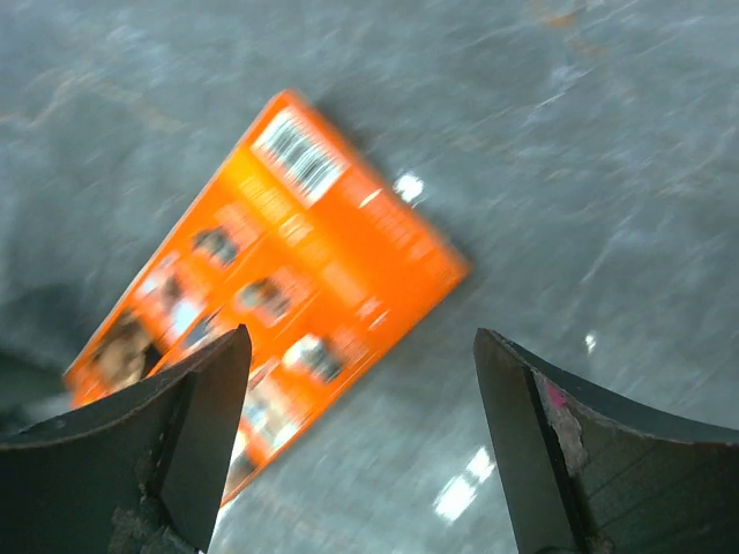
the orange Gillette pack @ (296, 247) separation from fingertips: 48 mm.
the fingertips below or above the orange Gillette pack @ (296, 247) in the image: Below.
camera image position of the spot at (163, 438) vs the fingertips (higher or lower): Lower.
